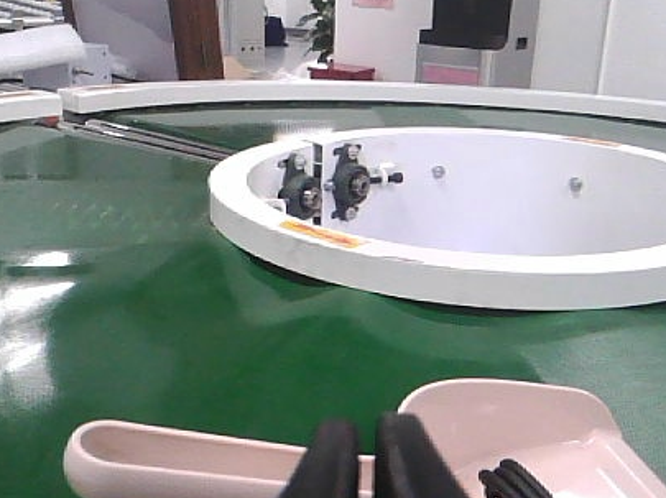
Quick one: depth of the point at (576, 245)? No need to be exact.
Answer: around 1130 mm
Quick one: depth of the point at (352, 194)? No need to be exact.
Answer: around 1107 mm
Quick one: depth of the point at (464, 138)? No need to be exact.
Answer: around 1179 mm
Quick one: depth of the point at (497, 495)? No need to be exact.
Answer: around 348 mm
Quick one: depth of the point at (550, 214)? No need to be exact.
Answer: around 1155 mm
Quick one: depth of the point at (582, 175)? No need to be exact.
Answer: around 1128 mm
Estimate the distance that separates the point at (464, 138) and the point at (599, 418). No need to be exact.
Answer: around 771 mm
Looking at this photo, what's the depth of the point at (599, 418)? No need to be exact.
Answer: around 453 mm
